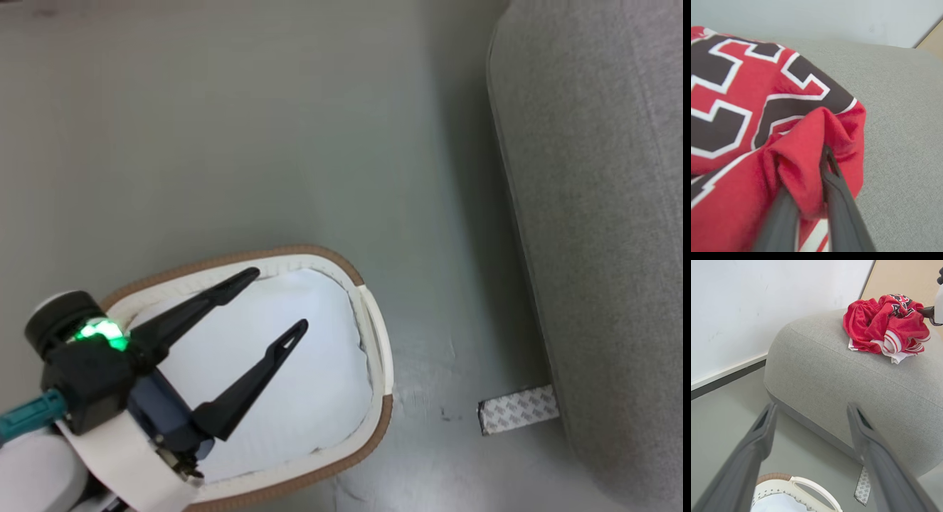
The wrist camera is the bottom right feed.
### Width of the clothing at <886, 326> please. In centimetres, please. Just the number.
16.8

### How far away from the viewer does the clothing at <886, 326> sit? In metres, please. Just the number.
0.403

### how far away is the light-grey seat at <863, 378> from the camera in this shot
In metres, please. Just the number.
0.406

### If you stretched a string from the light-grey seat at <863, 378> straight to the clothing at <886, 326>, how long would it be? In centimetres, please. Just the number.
13.7

